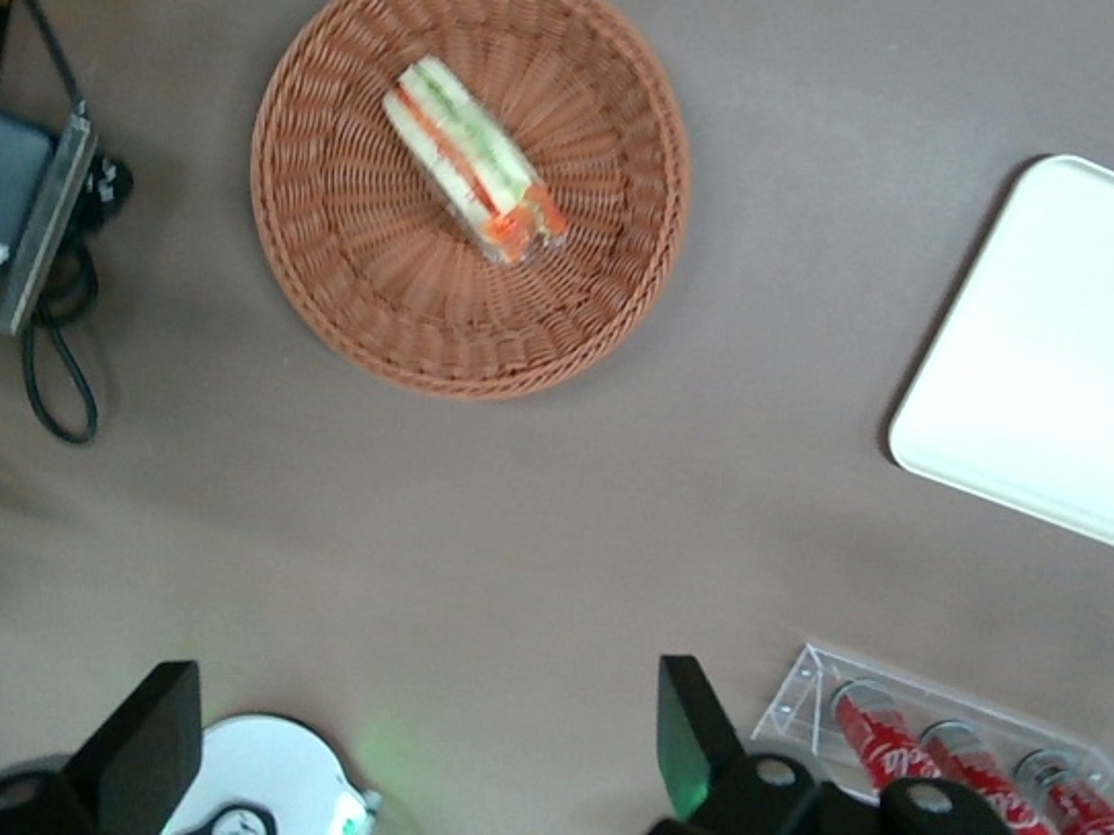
<question>To grasp the sandwich at pixel (472, 161), what opening width is needed?</question>
<answer>5.1 cm</answer>
<question>how long is the thing, the sandwich at pixel (472, 161)</question>
<answer>14.4 cm</answer>
<question>Which is more close to camera, the sandwich at pixel (472, 161) or the round reddish-brown basket at pixel (351, 241)?</question>
<answer>the sandwich</answer>
<question>What's the z-distance of the cream tray at pixel (1082, 366) from the camera?</question>
<answer>62.8 cm</answer>
